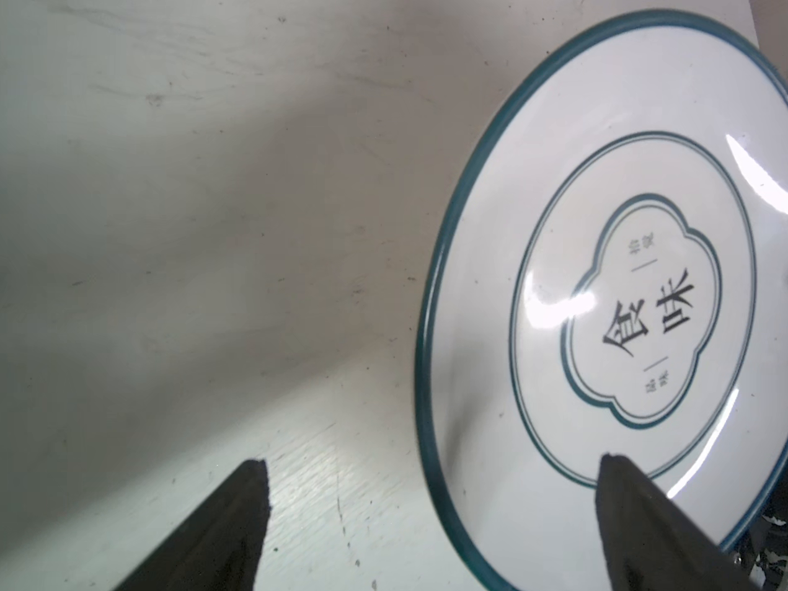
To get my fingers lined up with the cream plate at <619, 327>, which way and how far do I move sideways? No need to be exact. Right by 2in
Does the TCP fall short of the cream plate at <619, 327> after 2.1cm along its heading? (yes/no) Yes
